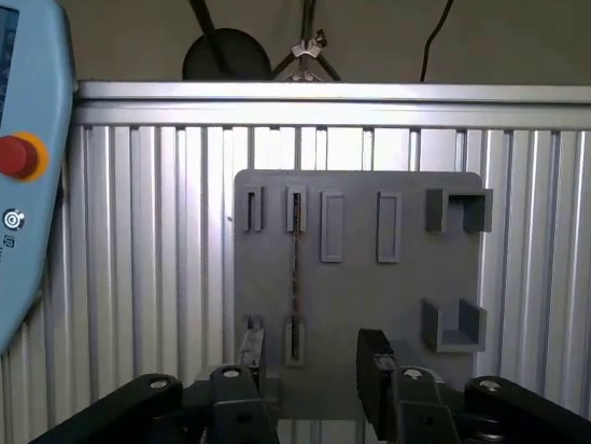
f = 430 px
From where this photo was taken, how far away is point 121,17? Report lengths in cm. ~110.5 cm
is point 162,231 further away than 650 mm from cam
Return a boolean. false
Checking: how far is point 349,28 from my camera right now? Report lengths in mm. ~1112 mm
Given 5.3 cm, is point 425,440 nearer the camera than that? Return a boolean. false
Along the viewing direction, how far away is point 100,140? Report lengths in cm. ~35.6 cm
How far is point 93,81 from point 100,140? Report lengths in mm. ~50 mm
